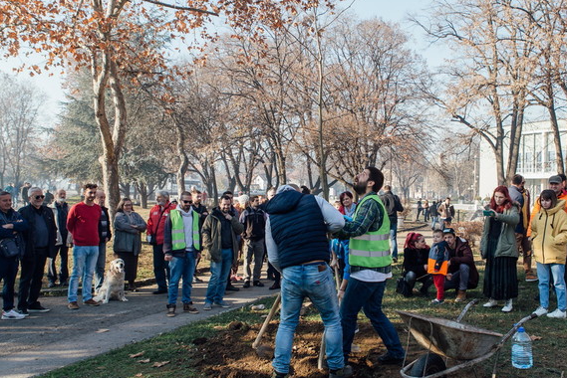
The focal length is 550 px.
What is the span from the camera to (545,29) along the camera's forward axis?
20090 millimetres

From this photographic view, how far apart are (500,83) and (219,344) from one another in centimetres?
1938

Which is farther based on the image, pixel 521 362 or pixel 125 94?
pixel 125 94

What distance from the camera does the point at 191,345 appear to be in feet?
22.4

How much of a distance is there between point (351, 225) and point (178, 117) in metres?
28.1

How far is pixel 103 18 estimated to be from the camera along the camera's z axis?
45.7 ft

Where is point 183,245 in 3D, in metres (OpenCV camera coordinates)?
(-1.62, 0.92, 9.11)

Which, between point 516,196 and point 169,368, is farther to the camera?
point 516,196

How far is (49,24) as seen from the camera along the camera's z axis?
1400 centimetres

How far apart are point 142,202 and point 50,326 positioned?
3592 cm

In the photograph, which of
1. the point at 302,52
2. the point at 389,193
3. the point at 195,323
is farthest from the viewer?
the point at 302,52

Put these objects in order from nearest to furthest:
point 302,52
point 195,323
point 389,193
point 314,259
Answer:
point 314,259 < point 195,323 < point 389,193 < point 302,52

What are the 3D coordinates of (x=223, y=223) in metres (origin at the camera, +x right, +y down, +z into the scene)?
(-1.05, 0.61, 9.83)

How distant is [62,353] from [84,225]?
10.5ft

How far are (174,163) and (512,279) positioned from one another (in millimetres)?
38197

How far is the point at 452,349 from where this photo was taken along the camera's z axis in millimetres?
4678

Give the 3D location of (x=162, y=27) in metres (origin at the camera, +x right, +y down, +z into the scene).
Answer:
(-3.53, -4.76, 16.28)

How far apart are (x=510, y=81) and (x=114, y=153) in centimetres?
1549

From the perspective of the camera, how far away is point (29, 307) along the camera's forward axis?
9478mm

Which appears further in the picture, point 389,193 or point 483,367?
point 389,193

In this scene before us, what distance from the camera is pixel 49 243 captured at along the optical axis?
32.2ft

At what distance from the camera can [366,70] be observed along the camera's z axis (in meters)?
31.1

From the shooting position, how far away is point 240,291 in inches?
459
